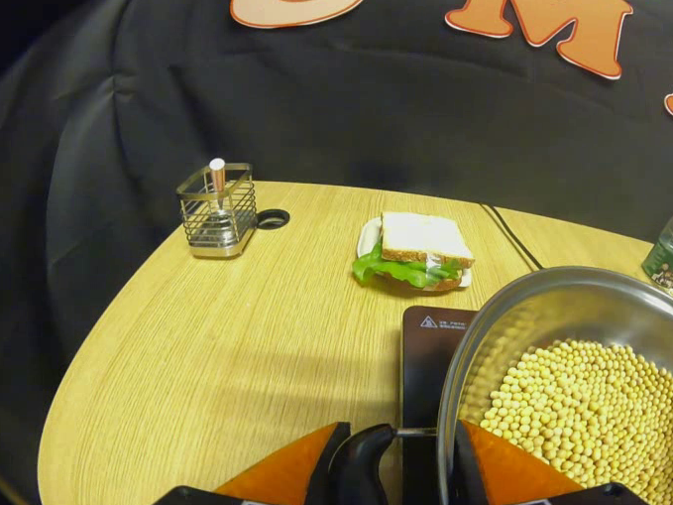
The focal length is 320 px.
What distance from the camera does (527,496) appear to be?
0.05m

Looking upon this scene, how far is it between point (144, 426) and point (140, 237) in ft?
1.72

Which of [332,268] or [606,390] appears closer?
[606,390]

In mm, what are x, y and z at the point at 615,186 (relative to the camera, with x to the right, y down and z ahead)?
(554, -181, 451)

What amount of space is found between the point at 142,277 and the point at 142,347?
136 millimetres

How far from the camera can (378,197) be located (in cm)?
57.0

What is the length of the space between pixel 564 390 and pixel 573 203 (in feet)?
1.79

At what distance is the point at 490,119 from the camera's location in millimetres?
456

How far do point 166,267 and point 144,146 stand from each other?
36.7 cm

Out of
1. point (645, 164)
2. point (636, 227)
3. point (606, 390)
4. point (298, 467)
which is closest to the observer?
point (298, 467)

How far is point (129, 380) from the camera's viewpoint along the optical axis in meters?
0.24

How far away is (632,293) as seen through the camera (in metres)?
0.16

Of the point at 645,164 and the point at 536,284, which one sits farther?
the point at 645,164

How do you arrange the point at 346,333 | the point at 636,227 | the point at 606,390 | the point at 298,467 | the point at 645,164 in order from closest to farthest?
the point at 298,467 → the point at 606,390 → the point at 346,333 → the point at 645,164 → the point at 636,227

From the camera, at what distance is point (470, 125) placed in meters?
0.47

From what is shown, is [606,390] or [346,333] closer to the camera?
[606,390]

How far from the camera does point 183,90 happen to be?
0.53m

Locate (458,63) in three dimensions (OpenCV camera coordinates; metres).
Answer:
(0.172, -0.354, 0.396)

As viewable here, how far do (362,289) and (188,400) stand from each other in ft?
0.76

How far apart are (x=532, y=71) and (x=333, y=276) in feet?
1.59

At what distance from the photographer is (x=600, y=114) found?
0.37m

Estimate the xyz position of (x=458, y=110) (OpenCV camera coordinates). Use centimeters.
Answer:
(19.2, -28.1, 46.2)

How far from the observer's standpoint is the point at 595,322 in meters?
0.18
